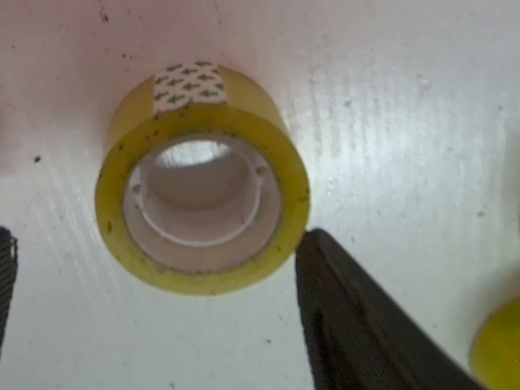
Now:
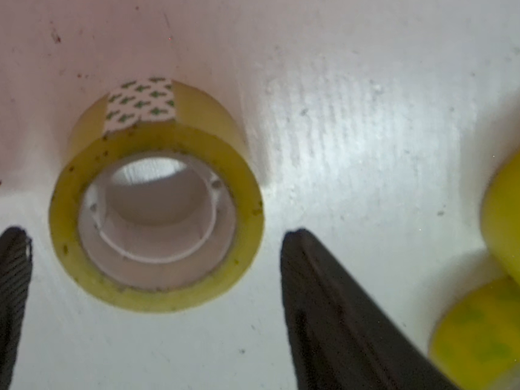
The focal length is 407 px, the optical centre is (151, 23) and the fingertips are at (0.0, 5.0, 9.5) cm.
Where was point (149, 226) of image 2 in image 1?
[187, 210]
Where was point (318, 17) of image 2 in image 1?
[369, 7]
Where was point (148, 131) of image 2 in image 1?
[199, 112]
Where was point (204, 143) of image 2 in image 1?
[254, 127]
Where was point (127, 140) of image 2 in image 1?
[178, 120]
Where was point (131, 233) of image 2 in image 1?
[170, 216]
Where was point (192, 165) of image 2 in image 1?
[239, 149]
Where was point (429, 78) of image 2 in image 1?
[479, 75]
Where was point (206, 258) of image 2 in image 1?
[247, 244]
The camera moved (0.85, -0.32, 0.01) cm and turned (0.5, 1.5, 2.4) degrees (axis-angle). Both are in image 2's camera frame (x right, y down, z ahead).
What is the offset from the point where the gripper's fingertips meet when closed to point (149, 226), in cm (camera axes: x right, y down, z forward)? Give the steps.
In image 1: (187, 210)
Lens distortion: small
Corrected for the turn = (187, 210) rotated by (-0.5, -1.5, -2.4) degrees = (184, 212)
Disparity in x = 184 - 149 = 35 px
Pixels from centre = 184 - 151 = 33 px
Depth = (focal length * move right - pixels from centre * move ahead) / disparity = (407 * 0.85 - 33 * 0.01) / 35 = (345.95 - 0.33) / 35 = 345.62 / 35 = 9.9 cm
Right of the camera ≈ 0.0 cm
Down from the camera ≈ 4.6 cm
From the fingertips = (right, down, depth) - fingertips = (0.0, 4.6, 9.9) - (0.0, 5.0, 9.5) = (0.0, -0.4, 0.4) cm
Between the fingers? maybe
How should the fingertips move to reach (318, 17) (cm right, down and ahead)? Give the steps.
In image 1: (369, 7)
Lens distortion: small
Corrected for the turn = (369, 7) rotated by (-0.5, -1.5, -2.4) degrees = (355, 2)
Disparity in x = 355 - 318 = 37 px
Pixels from centre = 355 - 151 = 204 px
Depth = (focal length * move right - pixels from centre * move ahead) / disparity = (407 * 0.85 - 204 * 0.01) / 37 = (345.95 - 2.04) / 37 = 343.91 / 37 = 9.3 cm
Right of the camera = (x - centre x) * depth / focal length = (318 - 151) * 9.3 / 407 = 3.8 cm
Down from the camera = (y - centre y) * depth / focal length = (17 - 23) * 9.3 / 407 = -0.1 cm
From the fingertips = (right, down, depth) - fingertips = (3.8, -0.1, 9.3) - (0.0, 5.0, 9.5) = (3.8, -5.1, -0.2) cm
Between the fingers? no
